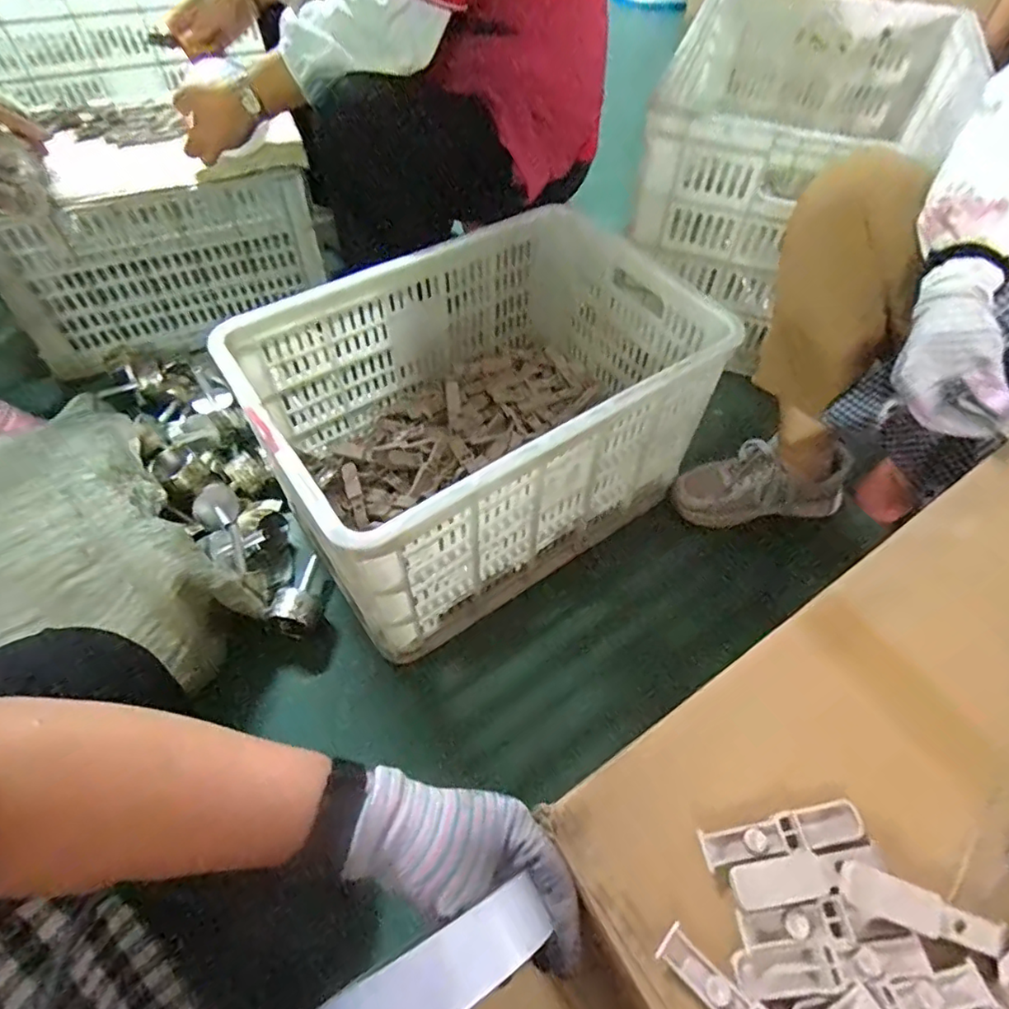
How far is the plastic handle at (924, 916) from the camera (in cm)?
30.8
